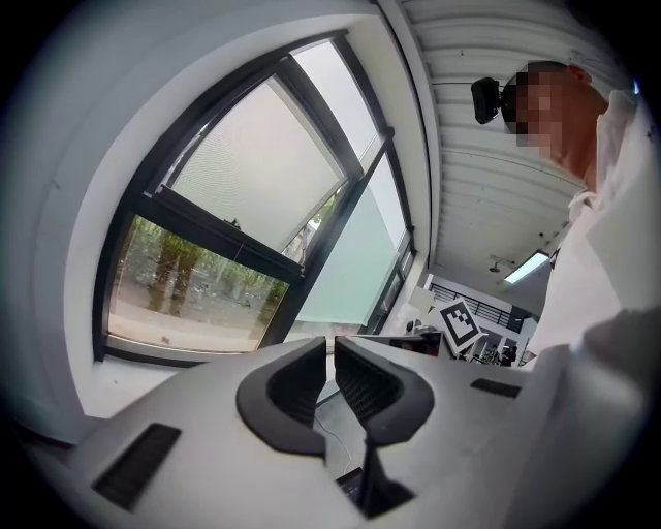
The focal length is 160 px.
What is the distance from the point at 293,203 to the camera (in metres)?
0.989

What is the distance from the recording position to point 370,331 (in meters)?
2.475

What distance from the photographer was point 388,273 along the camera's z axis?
2346mm

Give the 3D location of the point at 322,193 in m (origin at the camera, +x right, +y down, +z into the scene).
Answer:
(-0.042, -0.500, 1.070)

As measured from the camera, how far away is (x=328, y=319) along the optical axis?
1.504 meters

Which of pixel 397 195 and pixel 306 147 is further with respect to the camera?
pixel 397 195

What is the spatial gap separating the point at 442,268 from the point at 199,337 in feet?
15.618

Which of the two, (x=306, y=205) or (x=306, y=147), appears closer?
(x=306, y=147)

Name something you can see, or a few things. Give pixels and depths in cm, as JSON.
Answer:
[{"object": "blind", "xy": [258, 170], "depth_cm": 75.2}]

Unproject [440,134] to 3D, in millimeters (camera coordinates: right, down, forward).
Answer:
(1111, -1275, 1086)

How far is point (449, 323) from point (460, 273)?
4.574m

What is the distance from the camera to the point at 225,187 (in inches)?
27.66

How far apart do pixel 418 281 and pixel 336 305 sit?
2406 mm

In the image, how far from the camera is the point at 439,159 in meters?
1.232

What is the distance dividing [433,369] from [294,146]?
41.43 inches

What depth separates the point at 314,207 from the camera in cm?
109.4

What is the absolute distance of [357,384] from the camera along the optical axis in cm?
7.9
